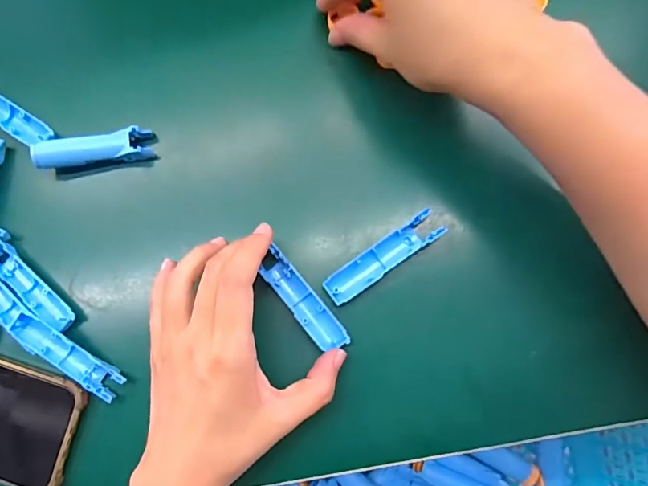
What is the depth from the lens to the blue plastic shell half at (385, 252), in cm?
27.4
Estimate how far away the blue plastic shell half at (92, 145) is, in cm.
29.3
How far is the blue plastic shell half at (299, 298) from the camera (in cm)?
27.6
